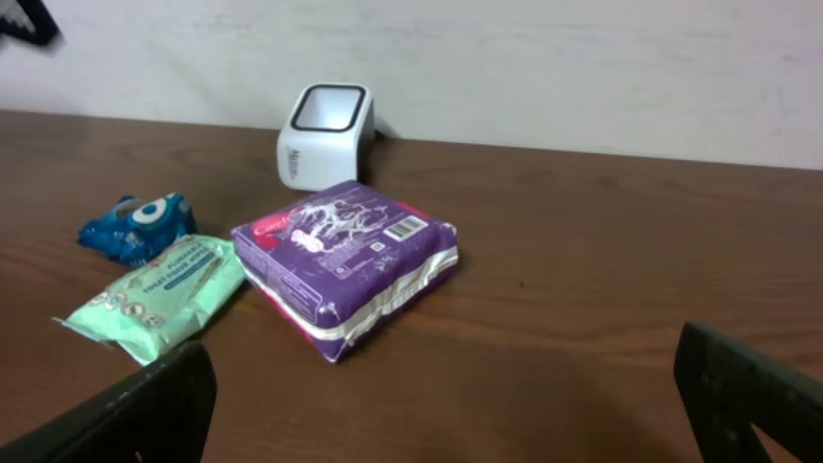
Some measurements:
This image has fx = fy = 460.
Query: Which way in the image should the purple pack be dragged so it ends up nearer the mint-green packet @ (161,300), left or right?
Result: left
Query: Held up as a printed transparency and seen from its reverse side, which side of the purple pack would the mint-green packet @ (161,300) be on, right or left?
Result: right
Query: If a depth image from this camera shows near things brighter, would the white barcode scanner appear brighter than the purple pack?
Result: no
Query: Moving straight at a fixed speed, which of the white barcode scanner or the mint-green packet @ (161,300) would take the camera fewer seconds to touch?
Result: the mint-green packet
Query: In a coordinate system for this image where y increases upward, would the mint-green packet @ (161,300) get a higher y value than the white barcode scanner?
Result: no
